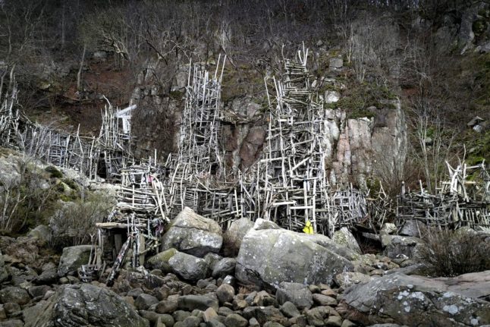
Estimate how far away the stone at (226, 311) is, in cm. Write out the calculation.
Edge pixels: (218, 308), (234, 313)
True size ≈ 28.6 cm
Apparent size = √((234 − 218)² + (313 − 308)²) = 17 px
Focal length ≈ 390 px
Depth = focal length × true size / apparent size = 390 × 28.6 / 17 = 656.1 cm
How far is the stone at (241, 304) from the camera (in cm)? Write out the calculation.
Edge pixels: (232, 304), (248, 304)
True size ≈ 27.7 cm
Apparent size = 248 − 232 = 16 px
Depth = focal length × true size / apparent size = 390 × 27.7 / 16 = 675.2 cm
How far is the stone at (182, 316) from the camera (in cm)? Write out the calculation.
Edge pixels: (174, 319), (189, 312)
True size ≈ 28.8 cm
Apparent size = √((189 − 174)² + (319 − 312)²) = 17 px
Depth = focal length × true size / apparent size = 390 × 28.8 / 17 = 660.7 cm
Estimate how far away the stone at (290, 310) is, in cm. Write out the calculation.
Edge pixels: (284, 302), (298, 316)
True size ≈ 33.2 cm
Apparent size = √((298 − 284)² + (316 − 302)²) = 20 px
Depth = focal length × true size / apparent size = 390 × 33.2 / 20 = 647.4 cm
